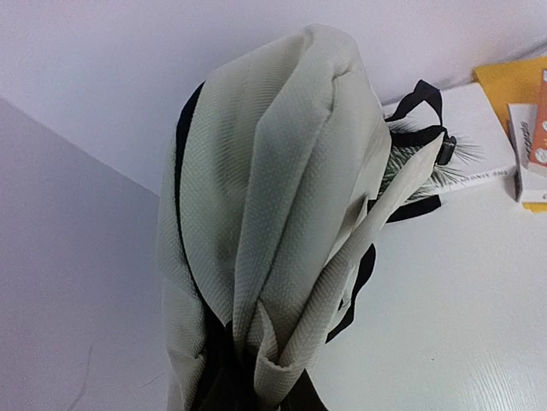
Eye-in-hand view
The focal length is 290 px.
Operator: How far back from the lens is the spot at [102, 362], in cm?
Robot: 31.5 centimetres
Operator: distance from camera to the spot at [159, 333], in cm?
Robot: 43.2 centimetres
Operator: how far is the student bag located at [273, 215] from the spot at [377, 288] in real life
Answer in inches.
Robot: 15.0 inches
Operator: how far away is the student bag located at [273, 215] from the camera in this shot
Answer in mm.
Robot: 73 millimetres
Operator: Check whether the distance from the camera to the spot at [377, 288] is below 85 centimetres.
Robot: yep
